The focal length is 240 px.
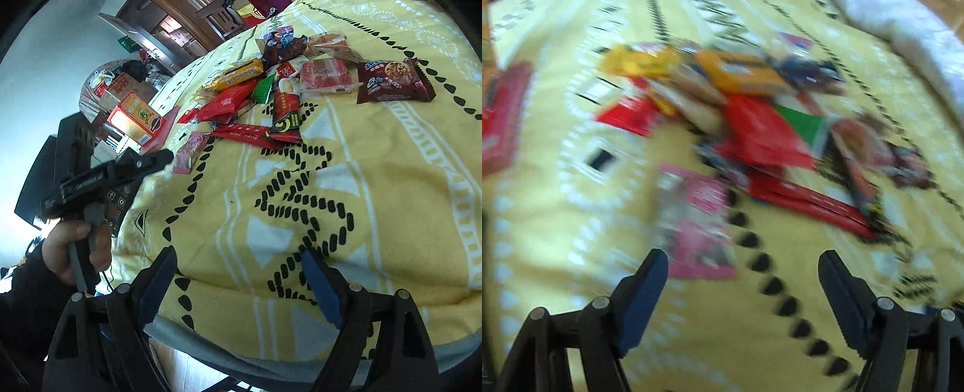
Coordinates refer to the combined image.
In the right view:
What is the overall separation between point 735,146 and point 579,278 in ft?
0.457

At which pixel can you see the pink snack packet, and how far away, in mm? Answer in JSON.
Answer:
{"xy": [700, 224], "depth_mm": 164}

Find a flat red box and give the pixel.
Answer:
(489, 129)

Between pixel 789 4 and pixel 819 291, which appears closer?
pixel 819 291

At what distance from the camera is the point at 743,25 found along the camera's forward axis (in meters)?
0.381

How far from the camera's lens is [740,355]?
0.378ft

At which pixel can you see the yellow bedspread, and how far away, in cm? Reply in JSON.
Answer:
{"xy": [548, 219], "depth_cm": 13.5}

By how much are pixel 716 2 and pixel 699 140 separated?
49.4 centimetres

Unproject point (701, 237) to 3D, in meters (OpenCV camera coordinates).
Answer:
(-0.015, 0.028, 0.158)

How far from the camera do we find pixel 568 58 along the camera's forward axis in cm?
22.9

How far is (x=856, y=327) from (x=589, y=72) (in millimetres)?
318

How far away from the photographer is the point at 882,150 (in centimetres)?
22.9

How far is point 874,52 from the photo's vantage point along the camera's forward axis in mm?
429

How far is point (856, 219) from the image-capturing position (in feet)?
0.607

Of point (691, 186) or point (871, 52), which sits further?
point (871, 52)

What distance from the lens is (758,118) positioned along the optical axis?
182mm

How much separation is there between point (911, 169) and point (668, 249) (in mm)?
292

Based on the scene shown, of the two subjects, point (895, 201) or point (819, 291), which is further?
point (895, 201)

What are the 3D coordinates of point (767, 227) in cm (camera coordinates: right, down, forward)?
(3.3, 2.4, 17.4)

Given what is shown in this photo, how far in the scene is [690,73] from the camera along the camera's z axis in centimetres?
18.4
